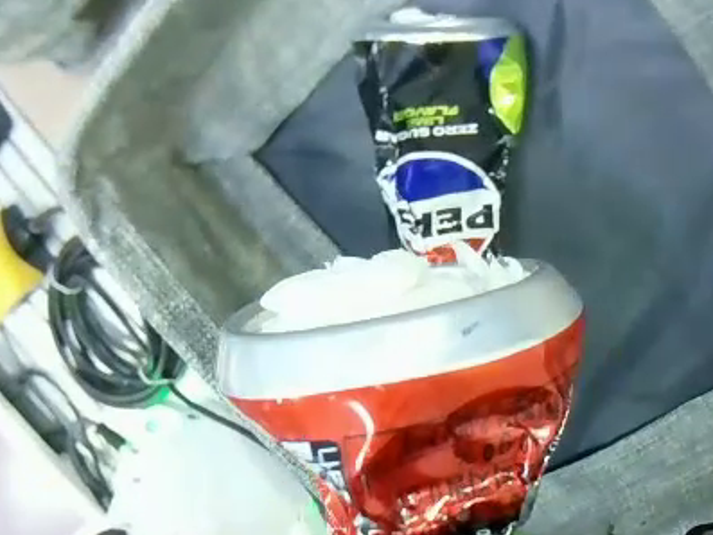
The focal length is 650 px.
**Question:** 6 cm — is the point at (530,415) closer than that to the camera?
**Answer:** No.

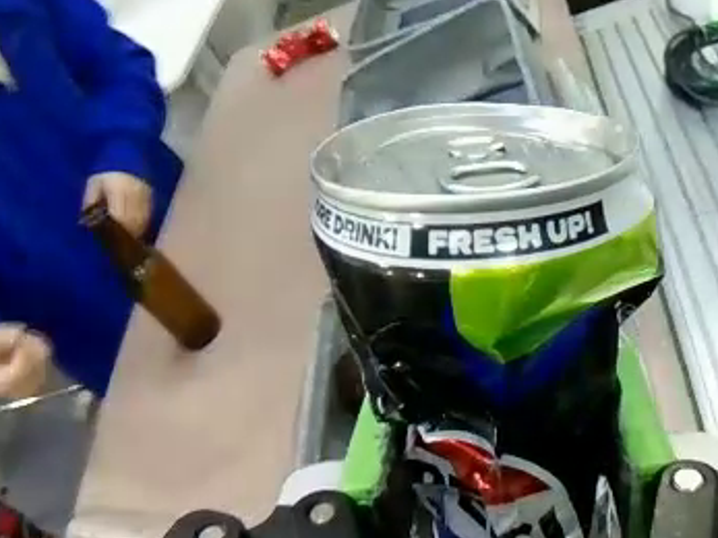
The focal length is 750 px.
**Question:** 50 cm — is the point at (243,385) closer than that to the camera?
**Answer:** No.

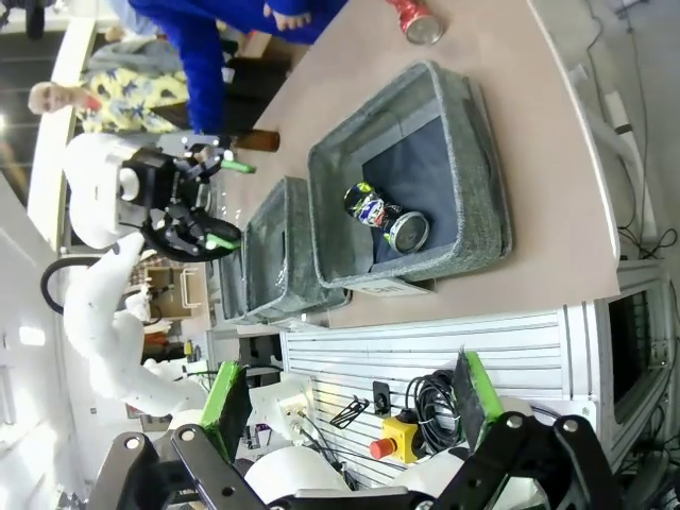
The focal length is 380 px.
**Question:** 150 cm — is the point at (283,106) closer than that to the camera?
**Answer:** Yes.

